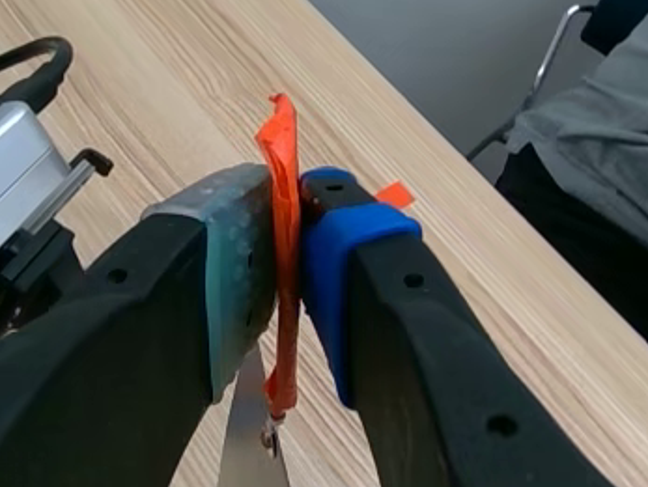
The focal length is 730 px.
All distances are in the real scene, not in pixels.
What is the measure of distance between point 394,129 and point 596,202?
0.291m

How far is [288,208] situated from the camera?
0.393ft

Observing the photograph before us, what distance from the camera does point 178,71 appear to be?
1.803ft

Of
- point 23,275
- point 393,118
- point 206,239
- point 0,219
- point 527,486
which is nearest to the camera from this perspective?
point 527,486

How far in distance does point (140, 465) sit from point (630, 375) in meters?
0.469

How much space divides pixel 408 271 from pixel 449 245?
1.427 ft

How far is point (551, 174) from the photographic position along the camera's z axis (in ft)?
2.530

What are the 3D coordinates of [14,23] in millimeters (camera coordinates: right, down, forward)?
(-230, -164, 540)

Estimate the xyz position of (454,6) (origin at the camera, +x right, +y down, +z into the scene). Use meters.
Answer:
(0.183, -0.331, 0.990)

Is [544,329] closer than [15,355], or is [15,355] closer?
[15,355]

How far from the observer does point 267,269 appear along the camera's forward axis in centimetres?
12.4

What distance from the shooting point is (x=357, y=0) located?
3.259 ft

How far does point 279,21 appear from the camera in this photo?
0.601 meters

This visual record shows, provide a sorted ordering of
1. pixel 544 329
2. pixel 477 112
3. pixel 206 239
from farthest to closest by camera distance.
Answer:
pixel 477 112 → pixel 544 329 → pixel 206 239

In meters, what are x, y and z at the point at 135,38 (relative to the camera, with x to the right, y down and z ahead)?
(-0.145, -0.159, 0.558)

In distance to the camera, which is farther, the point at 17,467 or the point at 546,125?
the point at 546,125

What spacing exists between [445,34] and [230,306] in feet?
3.257

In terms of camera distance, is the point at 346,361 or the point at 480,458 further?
the point at 346,361

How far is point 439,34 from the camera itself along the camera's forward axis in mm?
1035

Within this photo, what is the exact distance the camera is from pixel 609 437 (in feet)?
1.544

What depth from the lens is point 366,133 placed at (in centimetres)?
55.8

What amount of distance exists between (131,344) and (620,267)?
0.763 m

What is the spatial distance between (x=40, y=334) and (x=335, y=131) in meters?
0.487
